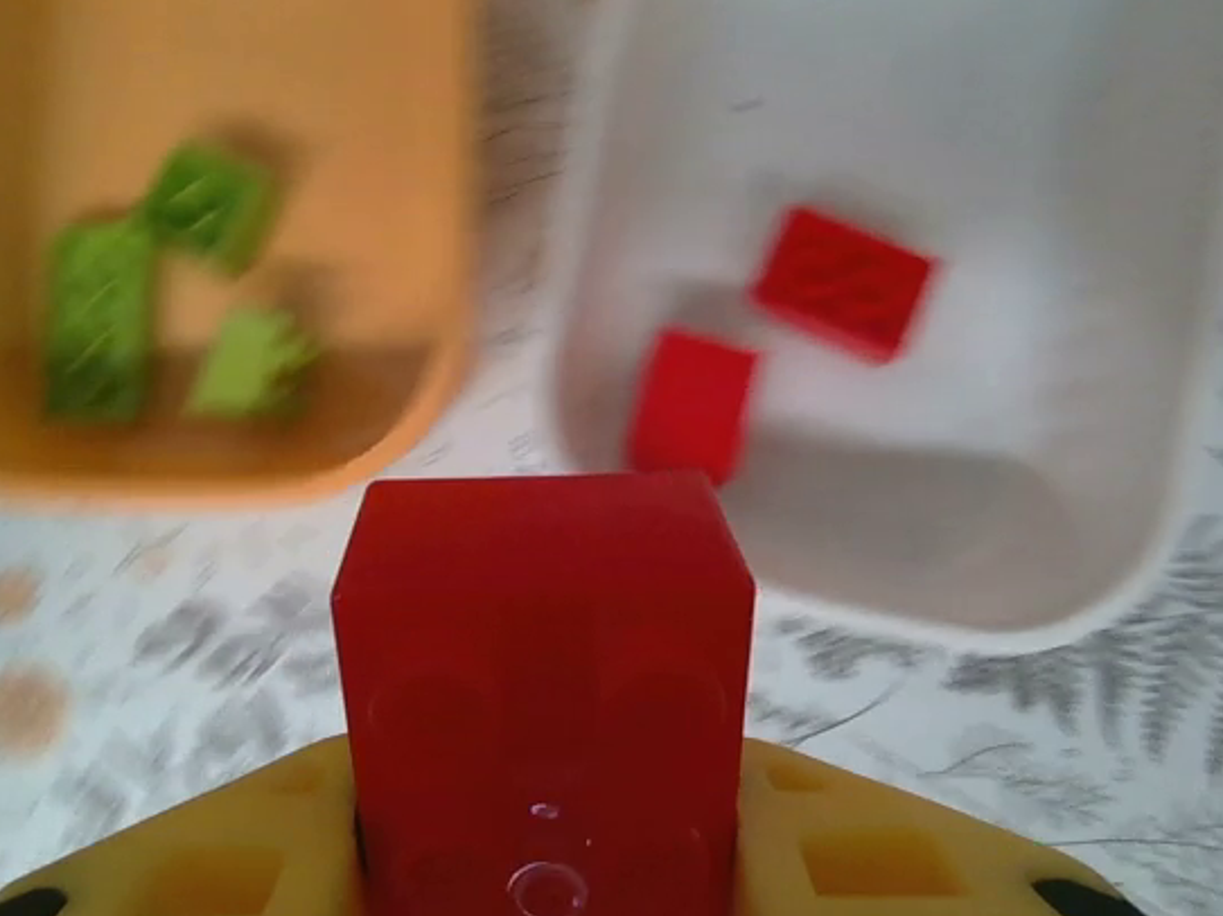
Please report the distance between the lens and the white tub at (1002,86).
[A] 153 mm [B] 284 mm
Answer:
[B]
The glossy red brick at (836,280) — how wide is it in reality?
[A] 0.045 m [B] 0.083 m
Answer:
[A]
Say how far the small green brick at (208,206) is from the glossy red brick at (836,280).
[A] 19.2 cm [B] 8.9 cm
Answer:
[A]
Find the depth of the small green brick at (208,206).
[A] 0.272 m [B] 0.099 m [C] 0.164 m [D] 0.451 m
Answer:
[A]
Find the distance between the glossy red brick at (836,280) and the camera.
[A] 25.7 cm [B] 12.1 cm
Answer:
[A]
